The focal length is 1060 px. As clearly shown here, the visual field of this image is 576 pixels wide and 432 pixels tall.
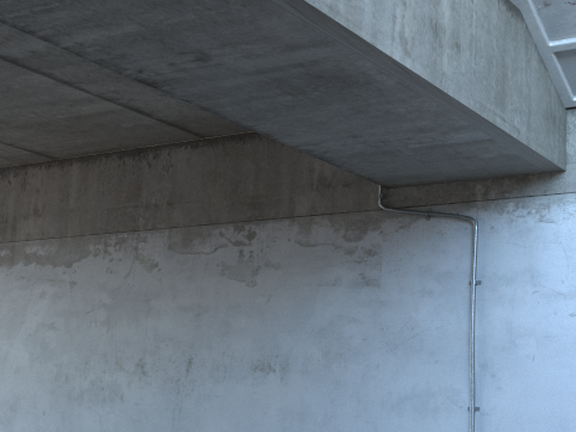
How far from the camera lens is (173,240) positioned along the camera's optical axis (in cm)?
717

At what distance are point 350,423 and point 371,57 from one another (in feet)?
9.03

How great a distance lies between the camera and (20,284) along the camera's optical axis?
792cm

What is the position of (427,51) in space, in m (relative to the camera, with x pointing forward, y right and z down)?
(4.35, 0.57, -0.67)

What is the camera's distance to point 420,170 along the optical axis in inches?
229

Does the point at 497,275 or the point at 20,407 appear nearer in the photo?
the point at 497,275

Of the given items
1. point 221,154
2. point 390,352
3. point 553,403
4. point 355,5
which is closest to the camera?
point 355,5

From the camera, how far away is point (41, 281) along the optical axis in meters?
7.81

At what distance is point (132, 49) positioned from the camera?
413 centimetres

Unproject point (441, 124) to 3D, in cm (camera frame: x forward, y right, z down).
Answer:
(495, 72, -42)

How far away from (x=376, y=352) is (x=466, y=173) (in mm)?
1174

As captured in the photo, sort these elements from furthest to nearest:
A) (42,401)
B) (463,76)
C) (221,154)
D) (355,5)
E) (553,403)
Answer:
(42,401) > (221,154) > (553,403) > (463,76) > (355,5)

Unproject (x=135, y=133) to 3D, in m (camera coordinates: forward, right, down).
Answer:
(7.12, -1.02, -0.55)

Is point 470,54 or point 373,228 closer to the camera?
point 470,54

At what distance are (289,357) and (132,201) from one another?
5.74ft

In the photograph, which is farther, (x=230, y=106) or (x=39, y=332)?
(x=39, y=332)

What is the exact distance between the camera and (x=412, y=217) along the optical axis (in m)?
6.18

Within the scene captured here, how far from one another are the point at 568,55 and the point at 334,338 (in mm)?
2127

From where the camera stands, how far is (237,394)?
21.8ft

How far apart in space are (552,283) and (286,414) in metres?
1.84

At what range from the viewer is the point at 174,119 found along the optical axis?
6767 millimetres

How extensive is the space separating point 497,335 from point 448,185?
925 mm

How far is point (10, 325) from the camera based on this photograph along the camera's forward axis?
790 centimetres
